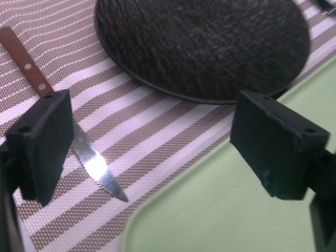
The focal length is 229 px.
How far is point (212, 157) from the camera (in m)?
0.167
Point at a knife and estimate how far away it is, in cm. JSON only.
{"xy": [92, 162], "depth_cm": 17.4}
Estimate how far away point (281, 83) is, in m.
0.186
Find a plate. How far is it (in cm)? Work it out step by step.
Location: (202, 44)
Edge pixels: (106, 50), (309, 50)
Apparent span = 309 - 106 = 203 px
True span ~ 18.0 cm
Distance from the camera = focal length * true span / apparent span = 229 * 18.0 / 203 = 20.3 cm
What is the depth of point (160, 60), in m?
0.201
